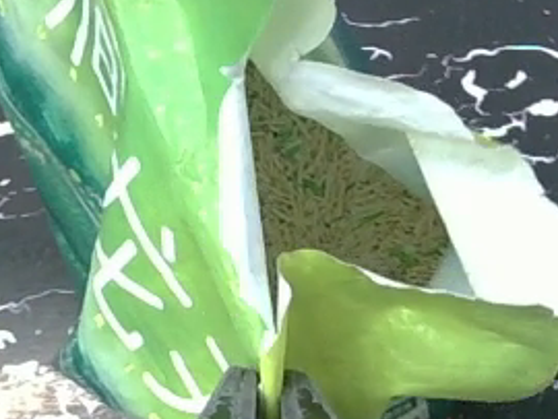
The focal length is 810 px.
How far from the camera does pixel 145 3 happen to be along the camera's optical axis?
0.14m

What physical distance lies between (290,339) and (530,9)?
0.31 metres

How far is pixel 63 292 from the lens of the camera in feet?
1.16

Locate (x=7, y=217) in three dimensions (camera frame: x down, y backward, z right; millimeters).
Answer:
(4, -373, -125)

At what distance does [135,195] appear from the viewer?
156 millimetres

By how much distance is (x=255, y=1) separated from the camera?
13.0 cm

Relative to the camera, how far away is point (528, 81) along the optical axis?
0.38 meters

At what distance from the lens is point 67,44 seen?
0.20 metres

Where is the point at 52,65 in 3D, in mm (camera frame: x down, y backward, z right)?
(-36, -209, -57)

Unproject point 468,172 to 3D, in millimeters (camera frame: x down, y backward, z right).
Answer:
(-6, -130, 30)

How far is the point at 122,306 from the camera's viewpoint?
0.570ft

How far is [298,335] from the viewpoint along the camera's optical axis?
13.7 cm

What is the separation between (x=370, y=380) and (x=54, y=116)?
0.12 metres

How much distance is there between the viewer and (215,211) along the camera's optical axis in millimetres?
133
